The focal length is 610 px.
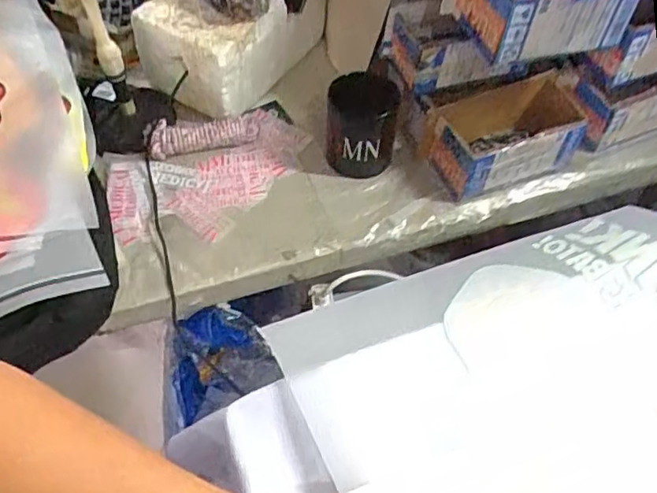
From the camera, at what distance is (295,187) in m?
0.725

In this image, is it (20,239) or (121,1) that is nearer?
(20,239)

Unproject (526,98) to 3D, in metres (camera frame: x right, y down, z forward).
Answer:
(0.240, -0.179, 0.739)

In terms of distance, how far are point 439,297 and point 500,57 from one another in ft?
0.861

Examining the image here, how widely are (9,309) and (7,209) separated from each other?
9.0 cm

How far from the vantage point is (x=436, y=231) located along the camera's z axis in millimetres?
707

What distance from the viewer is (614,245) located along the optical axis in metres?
0.528

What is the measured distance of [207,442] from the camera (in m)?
0.461

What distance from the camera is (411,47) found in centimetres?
70.3

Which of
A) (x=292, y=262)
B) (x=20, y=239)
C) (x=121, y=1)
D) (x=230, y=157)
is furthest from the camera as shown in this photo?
(x=121, y=1)

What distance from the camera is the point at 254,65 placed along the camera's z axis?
2.531 ft

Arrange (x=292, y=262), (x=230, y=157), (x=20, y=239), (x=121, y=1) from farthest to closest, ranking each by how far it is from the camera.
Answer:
(x=121, y=1), (x=230, y=157), (x=292, y=262), (x=20, y=239)

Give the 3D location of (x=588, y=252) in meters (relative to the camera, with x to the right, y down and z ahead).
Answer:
(0.225, 0.005, 0.525)

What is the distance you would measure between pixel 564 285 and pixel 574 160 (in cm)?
32.2

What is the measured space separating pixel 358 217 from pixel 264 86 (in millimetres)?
255

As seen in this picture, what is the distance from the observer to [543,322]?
47.1 centimetres

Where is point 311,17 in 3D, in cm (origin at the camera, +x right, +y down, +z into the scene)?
(-2.3, -30.7, 81.8)

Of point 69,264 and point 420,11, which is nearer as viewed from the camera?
point 69,264

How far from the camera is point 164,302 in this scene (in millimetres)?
642

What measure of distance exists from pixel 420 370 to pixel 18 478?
0.890 ft

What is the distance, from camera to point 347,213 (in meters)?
0.695

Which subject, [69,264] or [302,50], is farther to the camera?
[302,50]

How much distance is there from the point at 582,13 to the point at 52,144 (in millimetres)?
516
